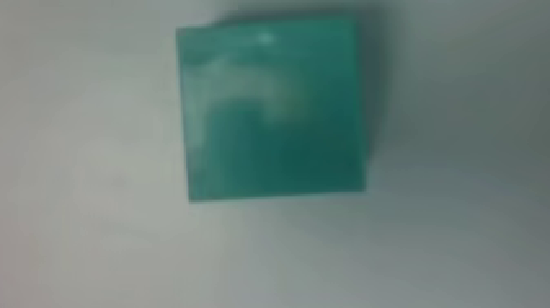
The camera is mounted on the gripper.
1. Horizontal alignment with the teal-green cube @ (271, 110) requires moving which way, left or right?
left
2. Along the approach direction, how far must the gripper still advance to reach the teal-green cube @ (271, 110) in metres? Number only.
0.100
